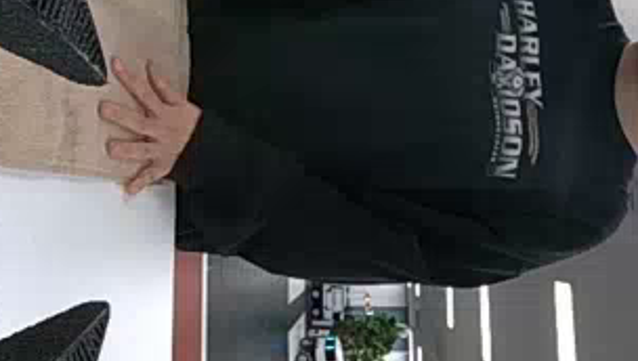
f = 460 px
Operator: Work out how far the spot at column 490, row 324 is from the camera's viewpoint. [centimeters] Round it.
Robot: Around 613 centimeters.
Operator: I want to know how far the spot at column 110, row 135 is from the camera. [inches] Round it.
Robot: 17 inches.
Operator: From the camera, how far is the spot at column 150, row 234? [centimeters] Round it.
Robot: The camera is 50 centimeters from the spot at column 150, row 234.
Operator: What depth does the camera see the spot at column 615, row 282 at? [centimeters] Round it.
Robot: Depth: 314 centimeters.
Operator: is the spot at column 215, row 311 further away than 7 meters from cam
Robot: no
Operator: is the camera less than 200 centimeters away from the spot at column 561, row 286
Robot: no
